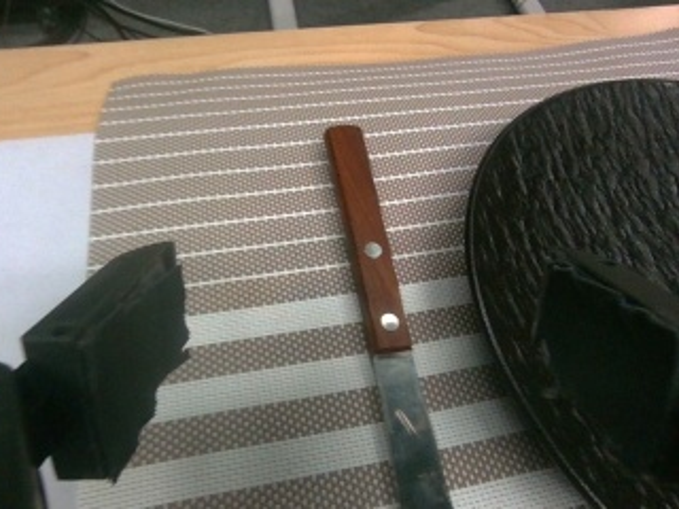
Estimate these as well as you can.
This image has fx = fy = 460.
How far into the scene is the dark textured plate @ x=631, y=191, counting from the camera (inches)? Maybe 7.4 inches.
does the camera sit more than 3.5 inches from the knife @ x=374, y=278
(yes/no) yes
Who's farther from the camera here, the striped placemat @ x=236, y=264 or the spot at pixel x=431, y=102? The spot at pixel x=431, y=102, by depth.
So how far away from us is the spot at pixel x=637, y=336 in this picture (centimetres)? 7.2 centimetres from the camera.
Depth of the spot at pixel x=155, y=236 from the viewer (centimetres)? About 17.3 centimetres from the camera.
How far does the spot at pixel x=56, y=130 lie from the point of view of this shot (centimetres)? It's 22.5 centimetres away.
